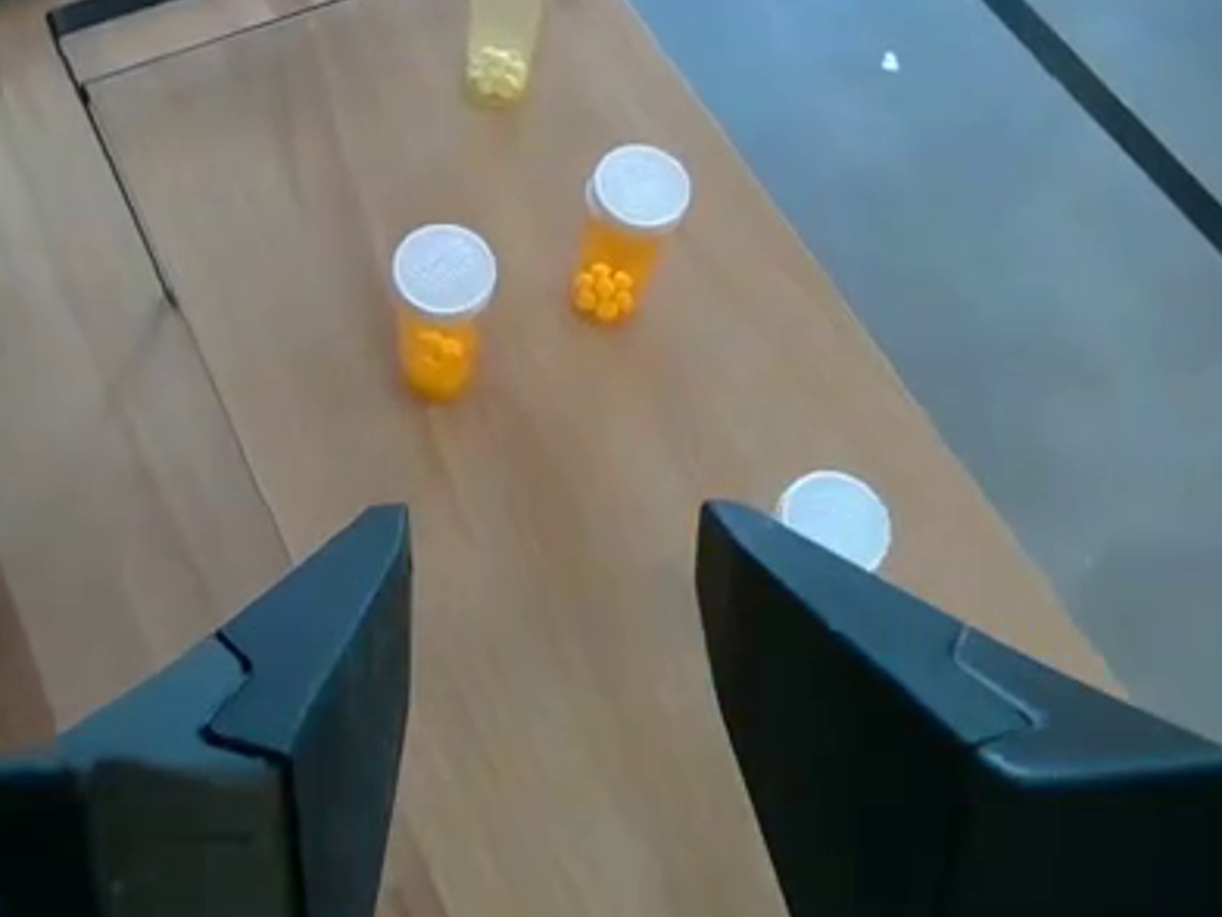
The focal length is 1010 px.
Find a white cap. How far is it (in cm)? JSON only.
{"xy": [833, 509], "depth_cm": 23.6}
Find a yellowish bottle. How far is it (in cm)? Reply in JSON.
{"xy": [637, 185], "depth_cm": 27.1}
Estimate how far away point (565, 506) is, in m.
0.295
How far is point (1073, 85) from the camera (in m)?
1.692
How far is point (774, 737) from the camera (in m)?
0.087
